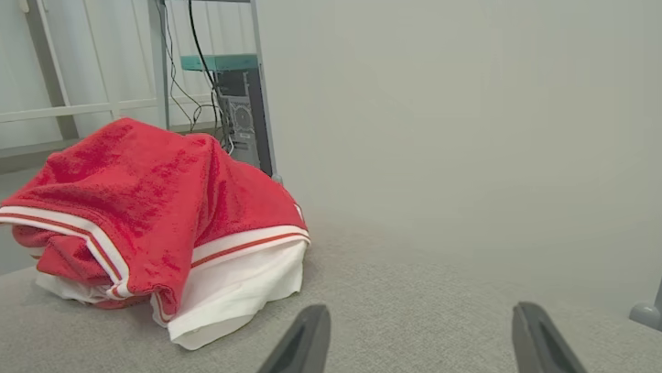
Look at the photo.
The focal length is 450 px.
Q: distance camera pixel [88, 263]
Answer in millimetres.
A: ~332mm
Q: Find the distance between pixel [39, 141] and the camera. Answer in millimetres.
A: ~2364mm
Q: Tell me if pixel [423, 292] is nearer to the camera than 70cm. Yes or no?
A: Yes
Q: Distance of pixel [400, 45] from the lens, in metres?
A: ~0.794m
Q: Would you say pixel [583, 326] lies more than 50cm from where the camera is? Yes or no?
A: No
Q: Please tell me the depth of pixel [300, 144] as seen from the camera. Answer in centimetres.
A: ~109.8cm
